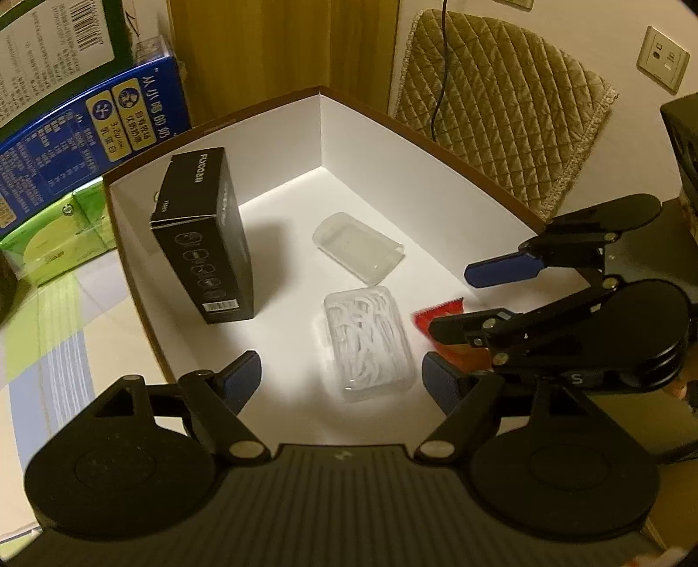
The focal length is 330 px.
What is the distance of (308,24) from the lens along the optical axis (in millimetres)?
441

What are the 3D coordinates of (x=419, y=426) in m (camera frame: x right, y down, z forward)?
(0.056, 0.111, 0.222)

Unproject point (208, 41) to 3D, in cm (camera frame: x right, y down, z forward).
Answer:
(-19.7, -34.4, 34.8)

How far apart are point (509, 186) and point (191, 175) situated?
0.573 metres

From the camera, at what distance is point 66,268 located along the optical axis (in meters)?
0.285

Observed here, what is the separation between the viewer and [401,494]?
48 millimetres

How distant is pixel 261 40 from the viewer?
1.346ft

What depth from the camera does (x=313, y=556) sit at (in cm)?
3.5

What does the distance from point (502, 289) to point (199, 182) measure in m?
0.249

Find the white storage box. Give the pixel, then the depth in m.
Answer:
[210,127], 0.262 m

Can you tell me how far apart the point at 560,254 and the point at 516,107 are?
1.447ft

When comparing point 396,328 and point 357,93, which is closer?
point 396,328

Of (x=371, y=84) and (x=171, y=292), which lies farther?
(x=371, y=84)

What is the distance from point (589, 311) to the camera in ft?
0.381

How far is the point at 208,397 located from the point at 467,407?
0.069 m

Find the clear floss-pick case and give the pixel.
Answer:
[367, 343]

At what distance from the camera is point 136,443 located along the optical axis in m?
0.054

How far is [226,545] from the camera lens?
0.114 ft

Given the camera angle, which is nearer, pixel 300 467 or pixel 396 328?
pixel 300 467
